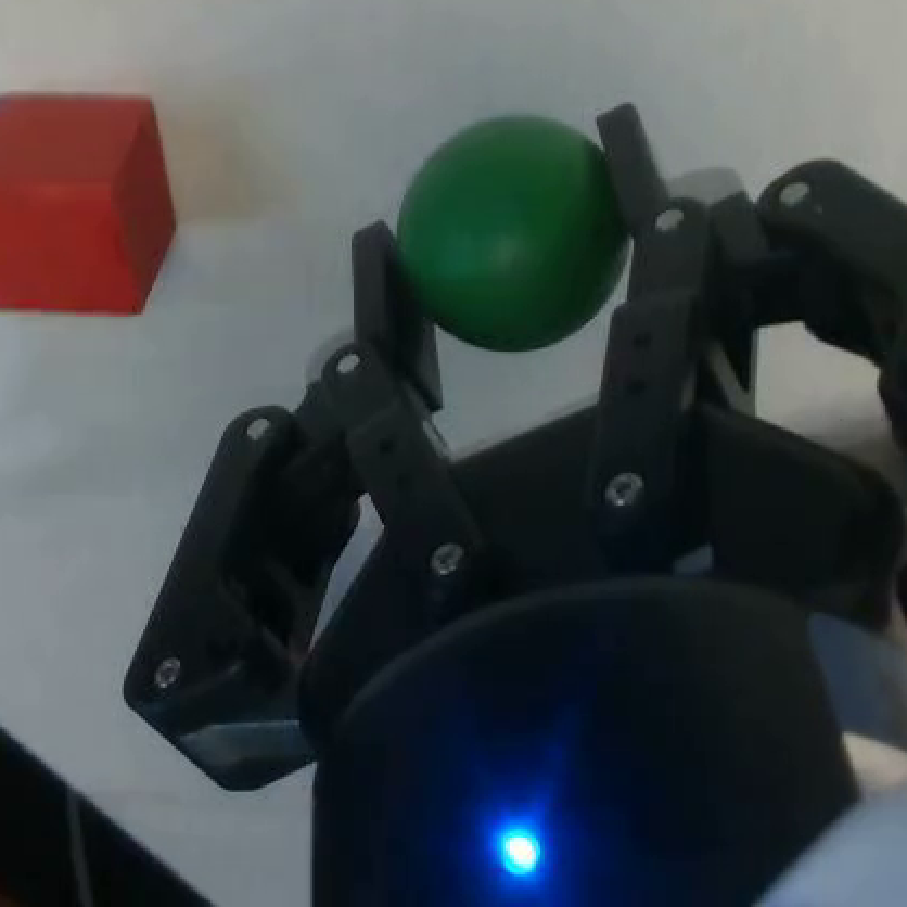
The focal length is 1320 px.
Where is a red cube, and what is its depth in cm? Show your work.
Position in the image: (57, 189)
Opposite edges: (57, 312), (64, 97)
Span in pixels = √((64 − 57)² + (312 − 97)²) = 215 px
True span ≈ 6.5 cm
Distance from the camera = focal length × true span / span in pixels = 1320 × 6.5 / 215 = 39.9 cm
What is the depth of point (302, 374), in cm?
47.6
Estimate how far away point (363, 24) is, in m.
0.38
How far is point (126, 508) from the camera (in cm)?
54.5
